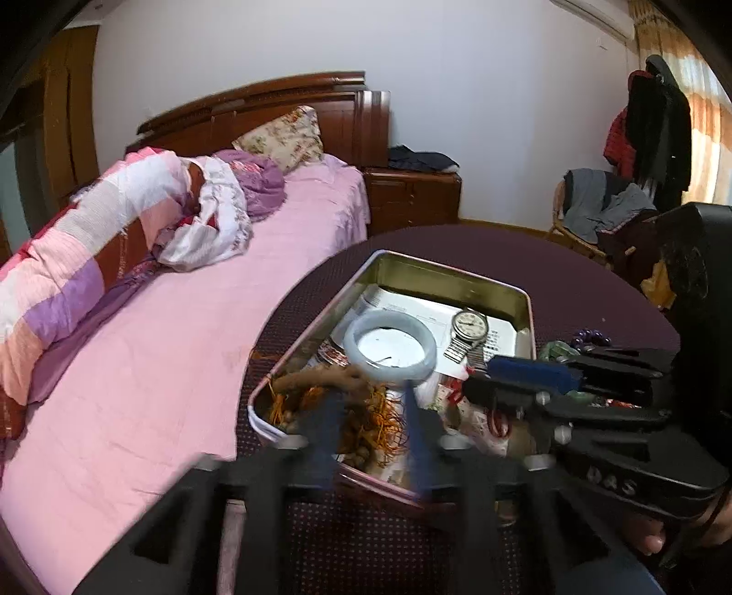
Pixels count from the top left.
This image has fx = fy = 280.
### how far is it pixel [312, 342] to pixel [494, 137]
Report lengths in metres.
About 1.95 m.

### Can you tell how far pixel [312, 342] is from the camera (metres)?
About 0.19 m.

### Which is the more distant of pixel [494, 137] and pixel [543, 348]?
Pixel [494, 137].

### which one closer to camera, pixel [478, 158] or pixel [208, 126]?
Pixel [208, 126].

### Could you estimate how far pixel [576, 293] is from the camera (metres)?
About 0.31 m.

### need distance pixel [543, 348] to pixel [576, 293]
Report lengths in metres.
About 0.16 m.

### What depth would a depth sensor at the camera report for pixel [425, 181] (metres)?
About 1.35 m.

